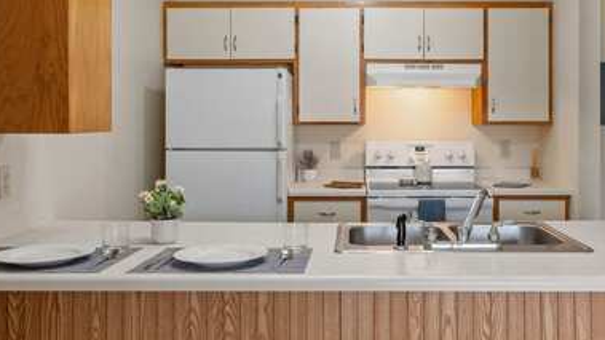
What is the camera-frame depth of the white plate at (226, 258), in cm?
186.0
